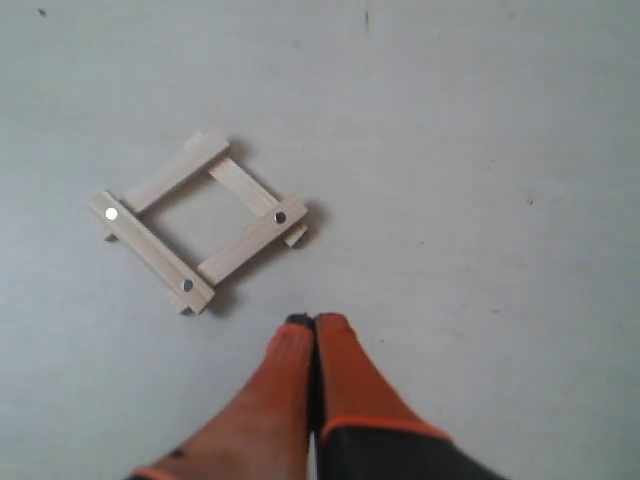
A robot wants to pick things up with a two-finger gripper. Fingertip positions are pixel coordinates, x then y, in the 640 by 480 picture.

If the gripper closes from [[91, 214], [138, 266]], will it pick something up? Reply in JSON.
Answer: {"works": false, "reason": "too_narrow"}

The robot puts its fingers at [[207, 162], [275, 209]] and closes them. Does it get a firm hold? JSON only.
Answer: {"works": false, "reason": "too_narrow"}

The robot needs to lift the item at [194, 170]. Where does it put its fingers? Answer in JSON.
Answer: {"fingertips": [[211, 197], [251, 158]]}

